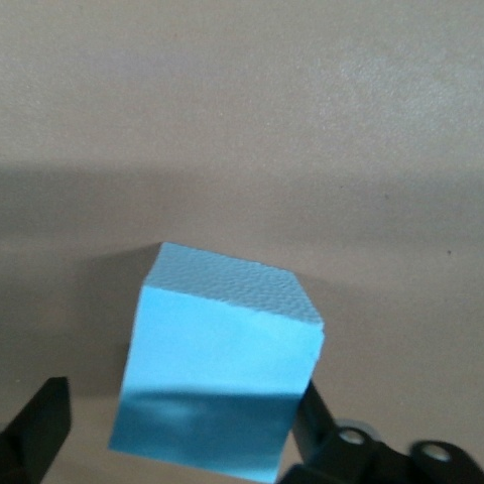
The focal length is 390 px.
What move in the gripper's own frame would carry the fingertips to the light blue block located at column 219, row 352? Right by 1.5 cm, up by 3.0 cm, back by 3.9 cm.
